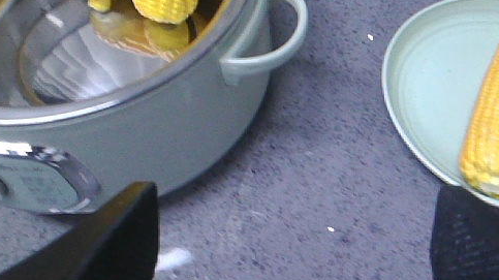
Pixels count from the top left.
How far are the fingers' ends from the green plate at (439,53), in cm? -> 34.7 centimeters
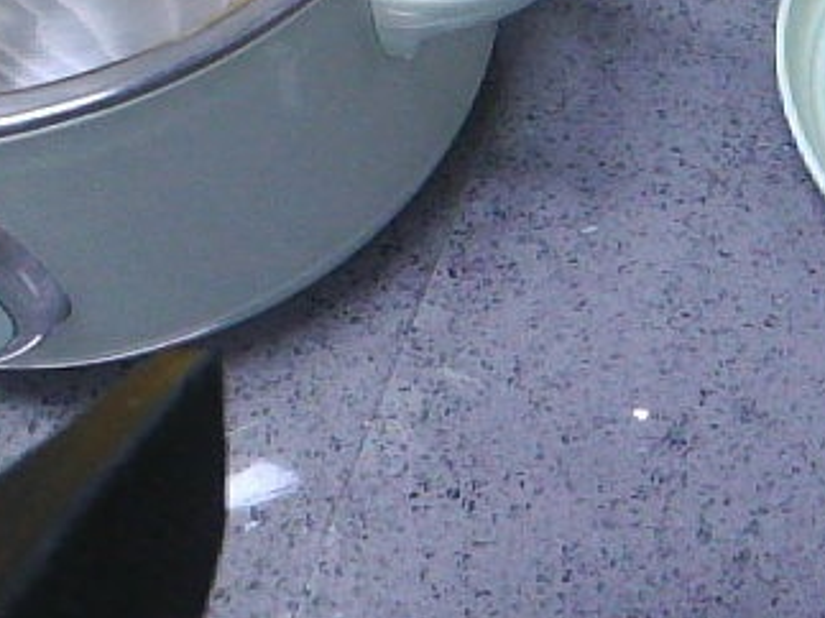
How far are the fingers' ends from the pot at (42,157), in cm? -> 18.0 centimeters
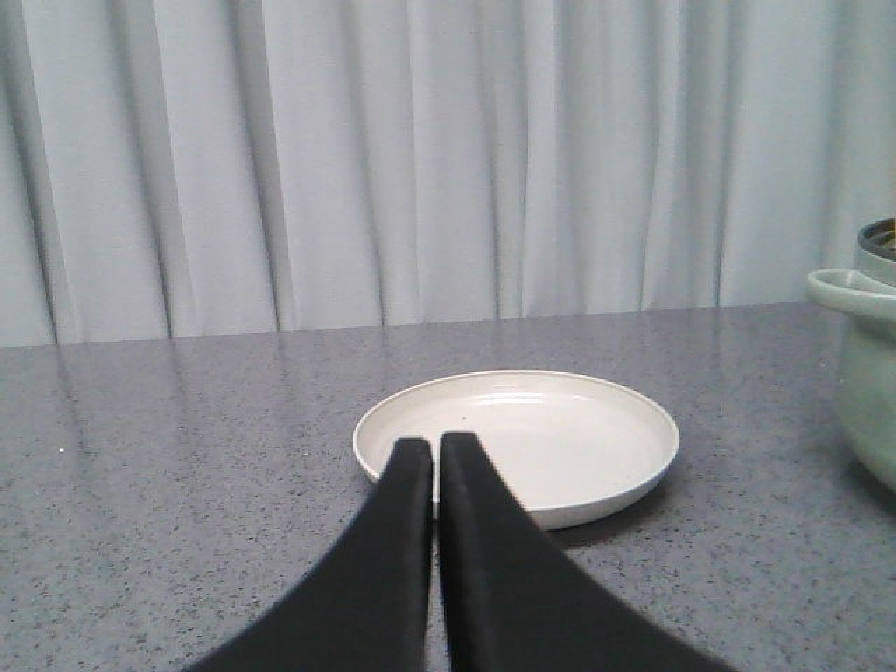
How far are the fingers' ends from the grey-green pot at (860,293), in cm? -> 27.5 centimeters
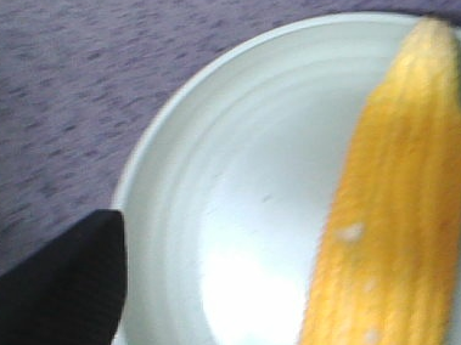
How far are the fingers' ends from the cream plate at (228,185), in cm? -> 13.0 centimeters
